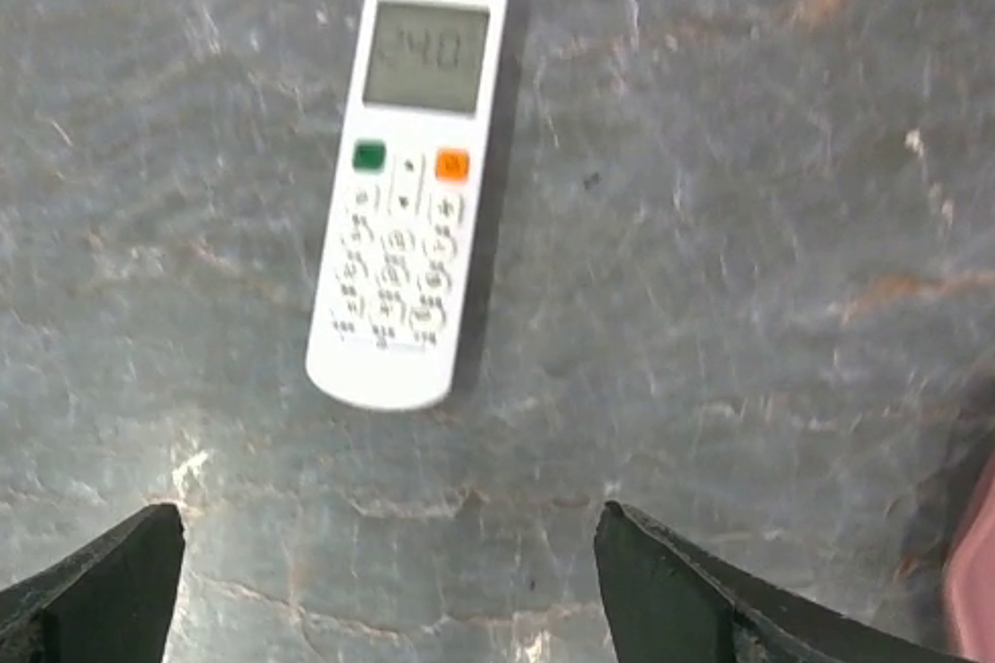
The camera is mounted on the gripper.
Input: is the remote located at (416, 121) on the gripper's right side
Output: Yes.
